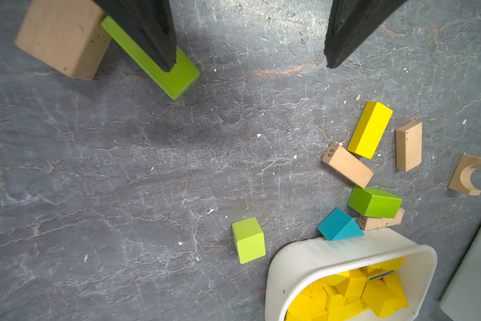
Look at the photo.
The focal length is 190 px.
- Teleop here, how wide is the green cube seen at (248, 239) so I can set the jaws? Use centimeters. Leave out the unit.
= 3.1
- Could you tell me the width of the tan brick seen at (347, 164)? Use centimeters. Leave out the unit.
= 2.5
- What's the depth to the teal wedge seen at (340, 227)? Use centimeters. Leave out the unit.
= 24.2
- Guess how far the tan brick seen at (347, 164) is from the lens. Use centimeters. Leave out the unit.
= 23.0
